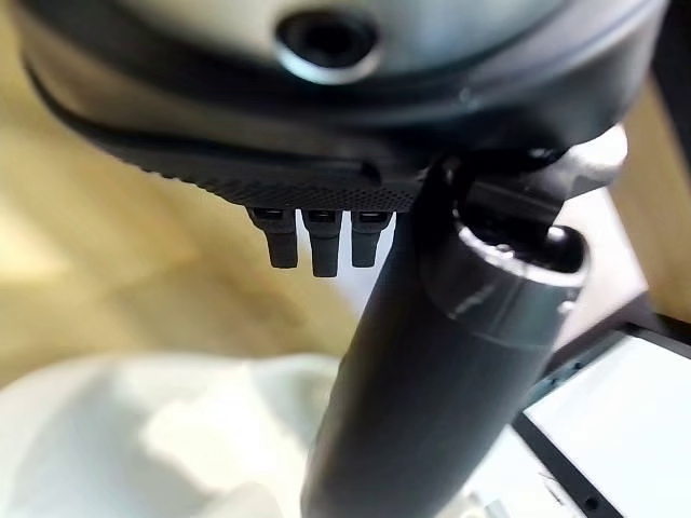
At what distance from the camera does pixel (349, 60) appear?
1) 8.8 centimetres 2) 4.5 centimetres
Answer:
2
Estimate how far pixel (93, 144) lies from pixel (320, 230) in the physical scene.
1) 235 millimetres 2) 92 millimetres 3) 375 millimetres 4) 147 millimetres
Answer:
2
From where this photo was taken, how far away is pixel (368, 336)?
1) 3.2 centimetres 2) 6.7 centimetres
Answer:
2
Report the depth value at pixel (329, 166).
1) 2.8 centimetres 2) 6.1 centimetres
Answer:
2
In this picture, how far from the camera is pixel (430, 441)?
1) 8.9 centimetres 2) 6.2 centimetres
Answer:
2
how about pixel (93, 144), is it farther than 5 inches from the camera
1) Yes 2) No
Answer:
2
